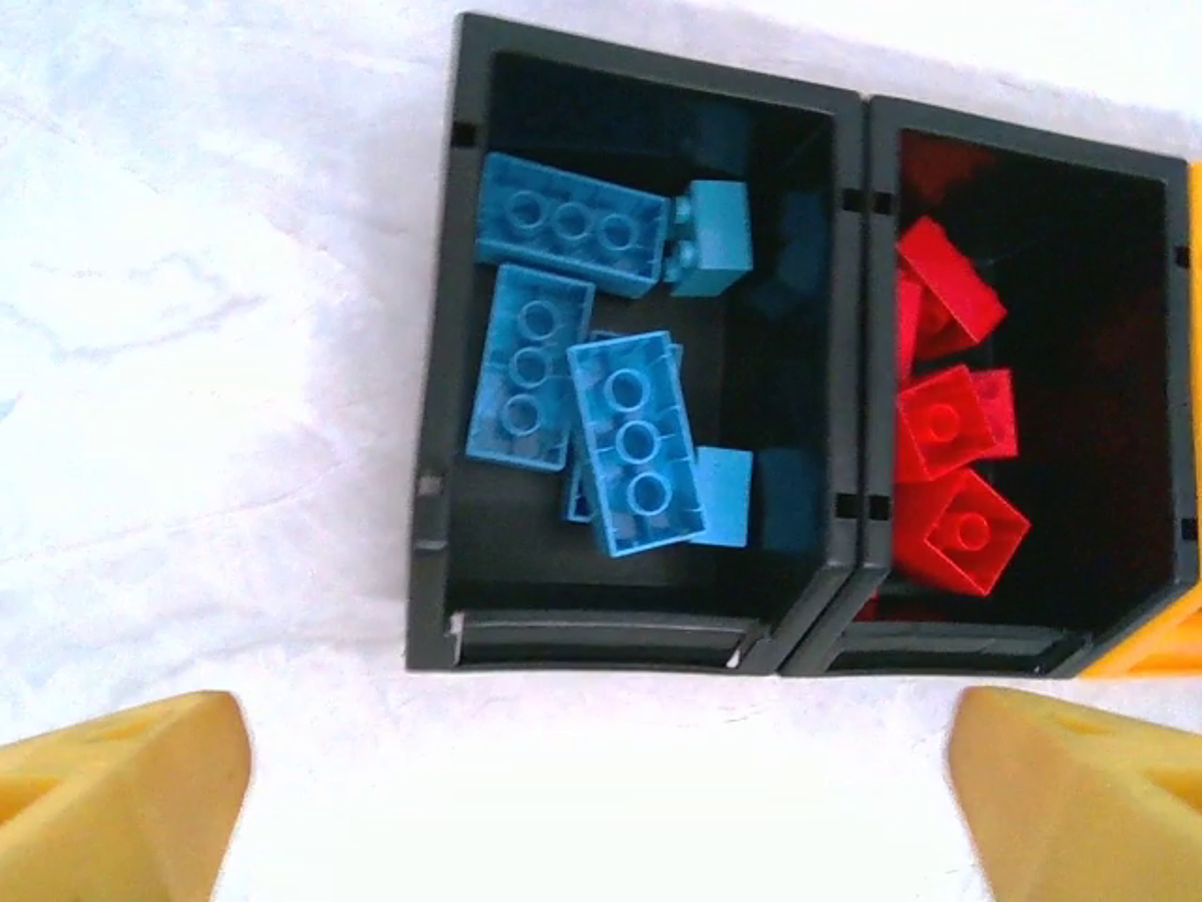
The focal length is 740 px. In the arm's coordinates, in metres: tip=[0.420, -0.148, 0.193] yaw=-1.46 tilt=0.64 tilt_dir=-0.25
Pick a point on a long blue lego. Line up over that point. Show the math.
Long blue lego: pixel (545, 217)
Spot straight below the gripper: (483, 632)
Offset right in the picture ≈ 0.020 m
Offset up in the picture ≈ 0.134 m
Picture right, in the arm's axes = (cos(yaw), sin(yaw)) = (cos(-1.46), sin(-1.46)) = (0.111, -0.994)
Picture up, in the arm's axes = (-sin(yaw), cos(yaw)) = (0.994, 0.111)
Move = offset right · picture right + offset up · picture up = 0.020 · (0.111, -0.994) + 0.134 · (0.994, 0.111) = (0.135, -0.005) m
Goal = tip + move = (0.420, -0.148) + (0.135, -0.005) = (0.555, -0.153) m
Distance to move = √(0.135² + (-0.005)²) = 0.135 m
Already lined up (within 0.02 m)? 0.135 ≥ 0.02, so no
